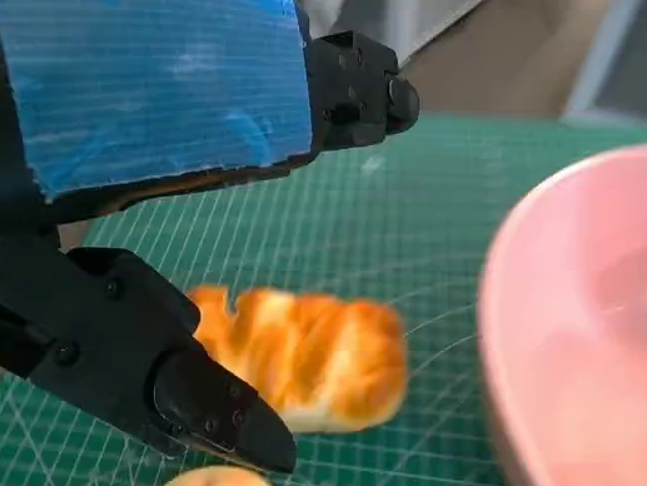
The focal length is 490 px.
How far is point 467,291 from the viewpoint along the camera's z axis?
287mm

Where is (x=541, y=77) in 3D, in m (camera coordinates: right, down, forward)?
(0.731, -0.557, 1.647)

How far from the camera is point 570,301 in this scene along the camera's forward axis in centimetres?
24.4

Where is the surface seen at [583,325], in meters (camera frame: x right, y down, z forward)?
(0.133, 0.042, 0.253)

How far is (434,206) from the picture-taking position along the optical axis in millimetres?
333

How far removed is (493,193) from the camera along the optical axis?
13.35 inches

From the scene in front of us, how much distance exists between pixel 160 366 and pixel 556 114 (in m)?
1.659

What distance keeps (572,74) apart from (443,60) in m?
0.428

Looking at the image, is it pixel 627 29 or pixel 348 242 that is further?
pixel 627 29

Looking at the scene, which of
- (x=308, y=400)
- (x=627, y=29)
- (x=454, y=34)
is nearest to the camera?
(x=308, y=400)

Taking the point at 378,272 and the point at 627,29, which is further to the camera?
the point at 627,29

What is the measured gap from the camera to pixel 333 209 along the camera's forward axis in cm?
33.3

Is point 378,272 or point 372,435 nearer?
point 372,435

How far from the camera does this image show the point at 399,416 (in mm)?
241

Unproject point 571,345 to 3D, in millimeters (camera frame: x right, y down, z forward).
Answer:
(125, 51, 250)

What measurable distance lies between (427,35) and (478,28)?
0.942 feet

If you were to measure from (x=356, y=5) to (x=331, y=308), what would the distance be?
5.081ft

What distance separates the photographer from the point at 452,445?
0.231 m

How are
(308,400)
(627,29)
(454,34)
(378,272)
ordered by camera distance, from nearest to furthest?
(308,400) → (378,272) → (627,29) → (454,34)

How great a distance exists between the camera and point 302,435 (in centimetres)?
23.5

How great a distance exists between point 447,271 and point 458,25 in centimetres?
187.7

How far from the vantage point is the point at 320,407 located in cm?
20.3

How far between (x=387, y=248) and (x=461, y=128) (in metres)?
0.140
